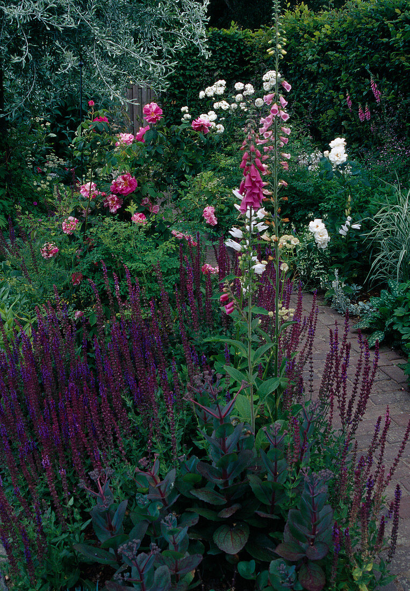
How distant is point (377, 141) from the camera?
284 inches

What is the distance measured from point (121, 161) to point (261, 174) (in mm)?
1714

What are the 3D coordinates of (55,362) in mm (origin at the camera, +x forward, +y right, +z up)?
(2625, -834, -375)

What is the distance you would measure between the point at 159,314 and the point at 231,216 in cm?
345

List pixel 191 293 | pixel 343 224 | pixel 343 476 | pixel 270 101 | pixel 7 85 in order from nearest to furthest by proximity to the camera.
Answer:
pixel 343 476, pixel 270 101, pixel 191 293, pixel 343 224, pixel 7 85

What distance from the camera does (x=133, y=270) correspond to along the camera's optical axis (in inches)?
132

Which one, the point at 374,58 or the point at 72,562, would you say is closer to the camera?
the point at 72,562

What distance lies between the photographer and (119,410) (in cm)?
207

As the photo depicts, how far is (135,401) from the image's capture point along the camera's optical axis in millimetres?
2285

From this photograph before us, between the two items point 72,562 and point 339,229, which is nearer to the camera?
point 72,562

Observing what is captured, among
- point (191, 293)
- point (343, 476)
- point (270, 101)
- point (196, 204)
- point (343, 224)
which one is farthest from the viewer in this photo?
point (343, 224)

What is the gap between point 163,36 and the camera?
6762mm

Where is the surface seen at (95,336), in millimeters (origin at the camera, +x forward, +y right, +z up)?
(2734, -635, -238)

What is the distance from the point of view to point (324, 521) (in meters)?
1.53

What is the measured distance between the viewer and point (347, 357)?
213cm

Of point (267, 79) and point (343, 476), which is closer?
point (343, 476)

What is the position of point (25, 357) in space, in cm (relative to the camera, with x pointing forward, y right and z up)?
(242, -92, -31)

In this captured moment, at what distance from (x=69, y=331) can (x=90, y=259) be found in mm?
705

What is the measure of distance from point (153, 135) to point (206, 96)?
8505 millimetres

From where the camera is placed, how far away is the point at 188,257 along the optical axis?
369cm

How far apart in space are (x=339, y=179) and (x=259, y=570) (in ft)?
14.1

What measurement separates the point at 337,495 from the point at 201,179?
3.01 meters

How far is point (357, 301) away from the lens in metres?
4.62
